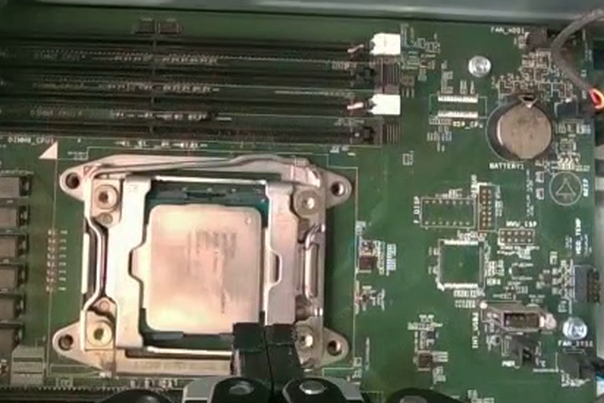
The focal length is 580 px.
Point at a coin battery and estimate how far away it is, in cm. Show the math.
Location: (521, 128)
Edges: (488, 130), (553, 130)
Span in the image = 553 - 488 = 65 px
Actual span: about 2.3 cm
Distance from the camera = focal length * actual span / span in the image = 580 * 2.3 / 65 = 20.5 cm
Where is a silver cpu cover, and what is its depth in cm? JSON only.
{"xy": [118, 258], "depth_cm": 19.8}
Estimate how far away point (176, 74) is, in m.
0.207
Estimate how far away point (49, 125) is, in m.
0.204
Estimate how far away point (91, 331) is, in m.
0.195
